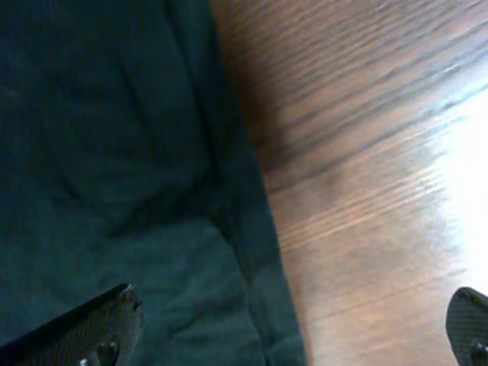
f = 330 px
From the wrist cam's point of view, where is the grey garment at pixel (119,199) relative to the gripper's aim, horizontally and vertically? I need it in millimeters.
Answer:
left 71, then up 9
With 70 mm more along my pointing direction, would I still be short of the grey garment? (Y/N)
Answer:
N
